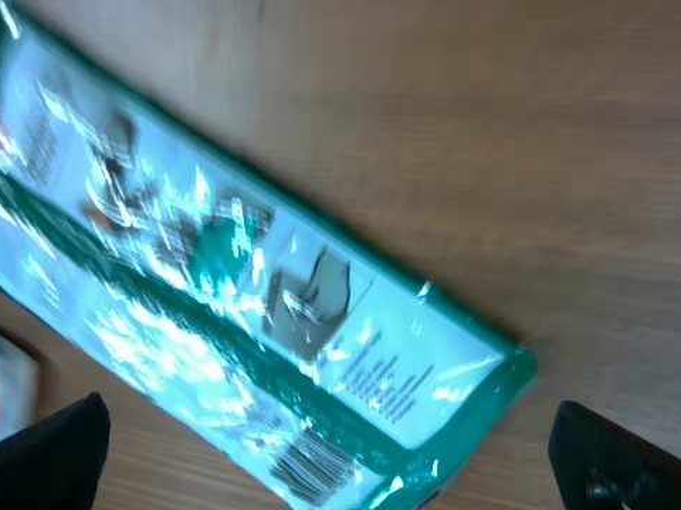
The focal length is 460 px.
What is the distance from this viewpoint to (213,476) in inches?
9.89

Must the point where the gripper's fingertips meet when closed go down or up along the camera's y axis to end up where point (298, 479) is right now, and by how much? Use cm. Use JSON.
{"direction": "down", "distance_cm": 7.7}

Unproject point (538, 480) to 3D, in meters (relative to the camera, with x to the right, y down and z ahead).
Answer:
(0.089, 0.102, 0.208)

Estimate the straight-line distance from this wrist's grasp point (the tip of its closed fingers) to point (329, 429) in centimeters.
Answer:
12.7

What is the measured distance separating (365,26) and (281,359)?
5.52 inches

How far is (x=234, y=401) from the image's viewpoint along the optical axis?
0.718ft

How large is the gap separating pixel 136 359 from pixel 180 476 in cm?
8.2

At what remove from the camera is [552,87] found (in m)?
0.159

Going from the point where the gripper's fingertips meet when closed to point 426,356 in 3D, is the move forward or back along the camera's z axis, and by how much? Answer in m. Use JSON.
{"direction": "forward", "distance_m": 0.098}

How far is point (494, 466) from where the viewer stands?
210mm

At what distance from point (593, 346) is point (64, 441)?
0.597ft

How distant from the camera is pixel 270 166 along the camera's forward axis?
18.9 cm

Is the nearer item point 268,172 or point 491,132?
point 491,132

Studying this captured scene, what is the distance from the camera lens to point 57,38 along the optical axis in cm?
19.0

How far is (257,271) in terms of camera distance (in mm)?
195

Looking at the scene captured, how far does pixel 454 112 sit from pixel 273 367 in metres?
0.132

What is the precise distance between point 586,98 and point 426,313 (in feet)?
0.316

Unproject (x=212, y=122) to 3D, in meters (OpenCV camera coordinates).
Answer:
(-0.053, -0.055, 0.189)

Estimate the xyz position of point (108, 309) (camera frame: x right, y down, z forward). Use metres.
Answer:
(-0.110, 0.026, 0.215)

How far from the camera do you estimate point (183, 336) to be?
21.2 centimetres

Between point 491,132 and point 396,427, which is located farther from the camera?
point 396,427

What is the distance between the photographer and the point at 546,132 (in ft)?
0.537

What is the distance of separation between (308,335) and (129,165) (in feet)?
0.342

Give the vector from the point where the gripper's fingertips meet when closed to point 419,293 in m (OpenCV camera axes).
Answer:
(0.034, -0.019, 0.093)
